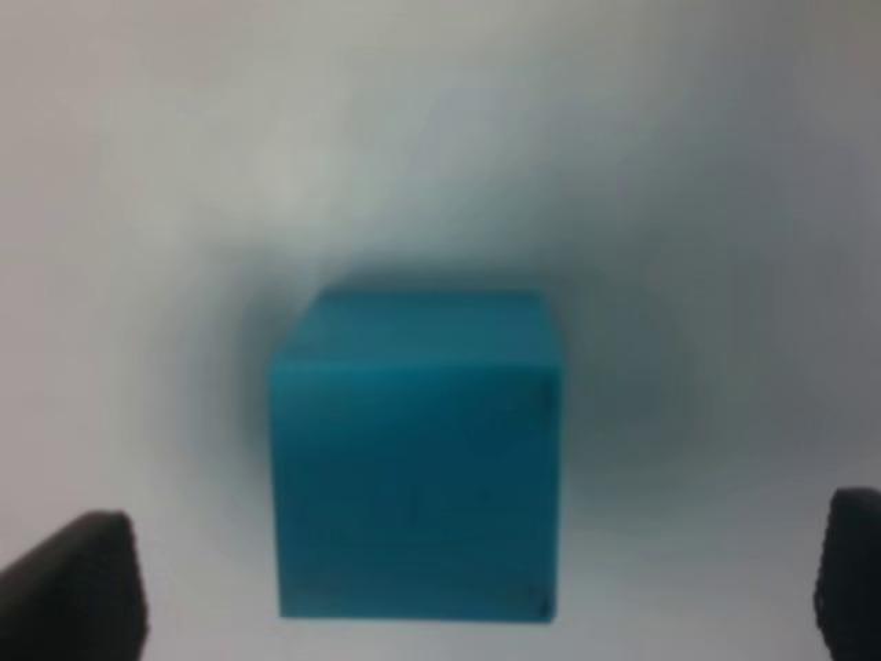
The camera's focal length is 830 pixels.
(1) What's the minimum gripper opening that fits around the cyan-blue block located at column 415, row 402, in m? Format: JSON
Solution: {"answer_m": 0.039}
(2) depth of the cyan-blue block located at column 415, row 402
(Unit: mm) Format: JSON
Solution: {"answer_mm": 113}
